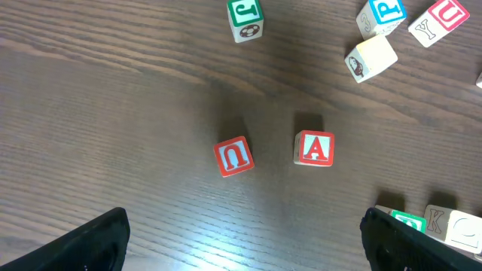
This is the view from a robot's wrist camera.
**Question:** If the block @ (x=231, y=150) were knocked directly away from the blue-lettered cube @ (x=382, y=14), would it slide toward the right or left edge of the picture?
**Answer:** Left.

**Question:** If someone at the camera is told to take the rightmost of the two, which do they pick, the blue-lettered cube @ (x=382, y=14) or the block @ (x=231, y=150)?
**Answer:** The blue-lettered cube.

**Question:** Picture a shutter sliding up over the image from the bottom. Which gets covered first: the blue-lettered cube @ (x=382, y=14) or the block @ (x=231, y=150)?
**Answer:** The block.

